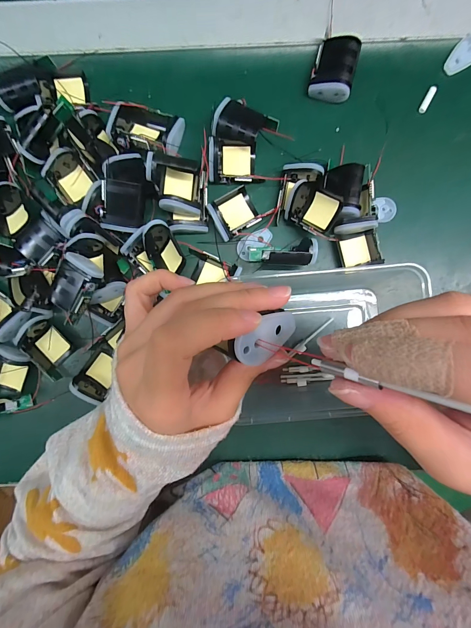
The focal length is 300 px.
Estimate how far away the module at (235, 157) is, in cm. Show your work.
Endpoints: (208, 180), (263, 180)
True size ~ 4.9 cm
Size in pixels = 263 - 208 = 55 px
Depth = focal length * true size / size in pixels = 300 * 4.9 / 55 = 26.7 cm
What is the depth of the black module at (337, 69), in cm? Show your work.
Endpoints: (342, 35), (326, 103)
True size ~ 6.1 cm
Size in pixels = sqrt((342 - 326)**2 + (103 - 35)**2) = 70 px
Depth = focal length * true size / size in pixels = 300 * 6.1 / 70 = 26.1 cm
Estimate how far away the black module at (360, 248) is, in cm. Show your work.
Endpoints: (338, 255), (378, 246)
True size ~ 3.7 cm
Size in pixels = sqrt((378 - 338)**2 + (255 - 246)**2) = 41 px
Depth = focal length * true size / size in pixels = 300 * 3.7 / 41 = 27.1 cm
